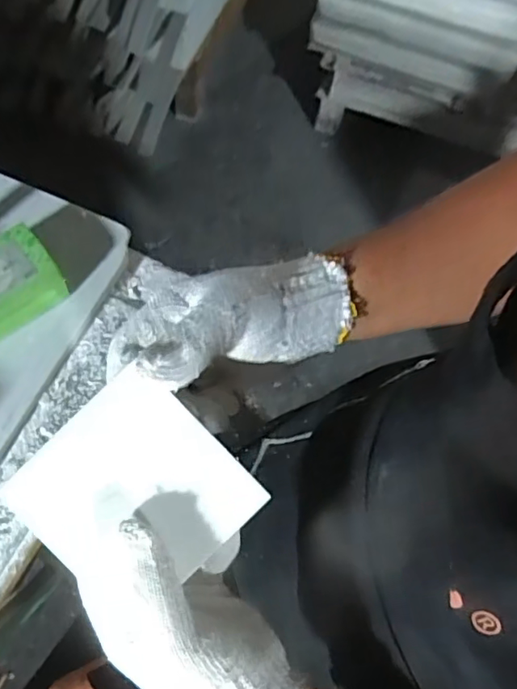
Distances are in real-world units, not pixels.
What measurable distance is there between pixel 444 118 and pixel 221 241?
1.986ft

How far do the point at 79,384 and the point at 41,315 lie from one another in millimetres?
65

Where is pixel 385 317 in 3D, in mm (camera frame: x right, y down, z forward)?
(73, -8, 372)

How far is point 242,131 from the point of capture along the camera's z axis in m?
1.867

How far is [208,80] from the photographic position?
193.0cm

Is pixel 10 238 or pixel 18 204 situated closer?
pixel 10 238

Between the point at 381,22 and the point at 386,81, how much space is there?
0.126 meters

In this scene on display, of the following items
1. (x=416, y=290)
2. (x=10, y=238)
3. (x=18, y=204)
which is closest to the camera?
(x=416, y=290)

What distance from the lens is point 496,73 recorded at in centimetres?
154.5

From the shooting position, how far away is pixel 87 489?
0.252 m

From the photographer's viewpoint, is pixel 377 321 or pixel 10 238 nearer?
pixel 377 321

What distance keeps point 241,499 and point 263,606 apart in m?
0.137

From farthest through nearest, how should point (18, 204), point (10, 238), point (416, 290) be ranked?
point (18, 204), point (10, 238), point (416, 290)

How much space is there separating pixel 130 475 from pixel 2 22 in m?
1.476

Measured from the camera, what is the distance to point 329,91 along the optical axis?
1724 millimetres

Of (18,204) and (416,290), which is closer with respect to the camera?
(416,290)

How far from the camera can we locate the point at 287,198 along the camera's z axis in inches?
68.18

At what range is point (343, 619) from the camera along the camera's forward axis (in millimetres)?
330

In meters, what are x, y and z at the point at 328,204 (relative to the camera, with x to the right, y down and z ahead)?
(0.163, -0.335, 1.722)

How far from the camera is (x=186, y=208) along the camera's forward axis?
1.643 metres

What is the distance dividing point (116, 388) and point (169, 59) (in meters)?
1.485

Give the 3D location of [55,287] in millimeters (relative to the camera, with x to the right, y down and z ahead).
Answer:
(-157, -38, 415)

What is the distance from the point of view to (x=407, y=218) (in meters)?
0.379
